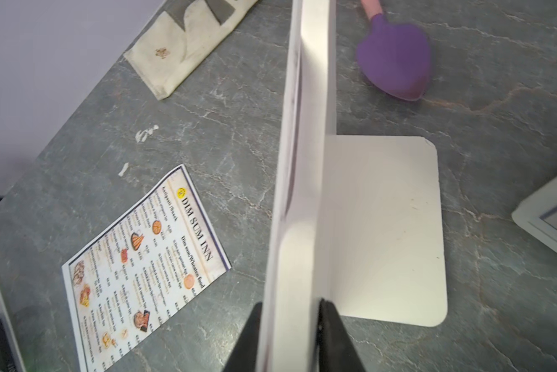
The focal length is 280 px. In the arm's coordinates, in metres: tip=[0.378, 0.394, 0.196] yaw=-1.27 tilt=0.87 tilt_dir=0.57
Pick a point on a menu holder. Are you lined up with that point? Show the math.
Menu holder: pixel (313, 67)
Going straight down, the gripper lands at: (350, 294)
Gap right in the image ≈ 0.017 m, ignoring height (the point only appears left of the landing spot because of the viewpoint)
Gap up in the image ≈ 0.065 m
Image right, in the arm's axes = (cos(yaw), sin(yaw)) = (cos(-1.27), sin(-1.27)) = (0.296, -0.955)
Image up, in the arm's axes = (-sin(yaw), cos(yaw)) = (0.955, 0.296)
Move = gap right · image right + gap up · image up = 0.017 · (0.296, -0.955) + 0.065 · (0.955, 0.296) = (0.067, 0.003) m
Target = tip + move = (0.378, 0.394) + (0.067, 0.003) = (0.445, 0.397) m
Distance to move = √(0.067² + 0.003²) = 0.067 m
Lined up (within 0.02 m)? 0.067 ≥ 0.02, so no
